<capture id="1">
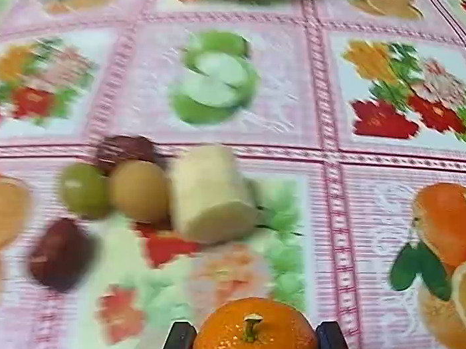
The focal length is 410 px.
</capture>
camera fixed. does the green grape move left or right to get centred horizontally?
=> Right
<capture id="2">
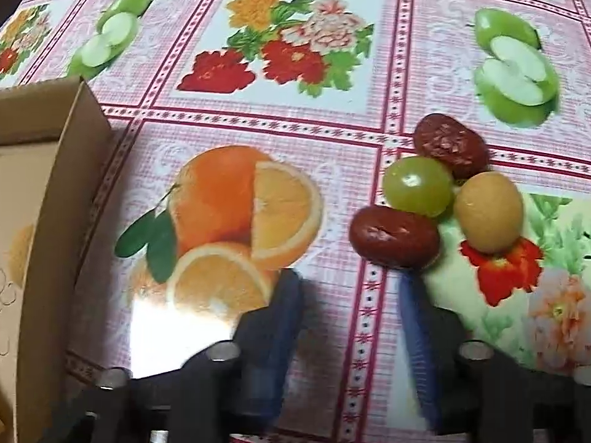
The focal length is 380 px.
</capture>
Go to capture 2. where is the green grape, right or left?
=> Right
